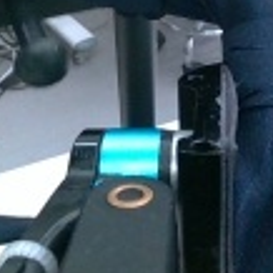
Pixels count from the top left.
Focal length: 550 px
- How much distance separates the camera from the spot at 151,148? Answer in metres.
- About 0.085 metres.
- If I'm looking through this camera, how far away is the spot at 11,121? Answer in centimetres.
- About 142.2 centimetres.
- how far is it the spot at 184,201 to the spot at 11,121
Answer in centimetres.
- About 138.1 centimetres.
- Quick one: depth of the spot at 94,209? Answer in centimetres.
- About 6.7 centimetres.
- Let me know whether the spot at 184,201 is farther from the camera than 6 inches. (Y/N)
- N.
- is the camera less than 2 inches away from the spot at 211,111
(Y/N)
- N.
